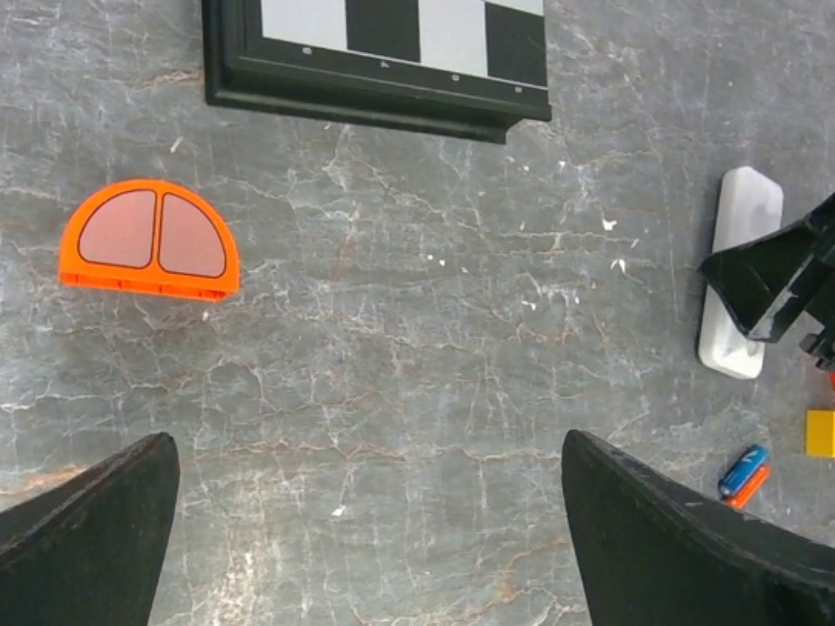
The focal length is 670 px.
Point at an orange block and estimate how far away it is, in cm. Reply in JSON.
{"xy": [146, 237], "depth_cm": 24.0}
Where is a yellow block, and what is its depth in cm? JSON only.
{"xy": [834, 426], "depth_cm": 44.9}
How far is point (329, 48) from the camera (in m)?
0.268
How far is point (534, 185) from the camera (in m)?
0.361
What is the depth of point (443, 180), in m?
0.335
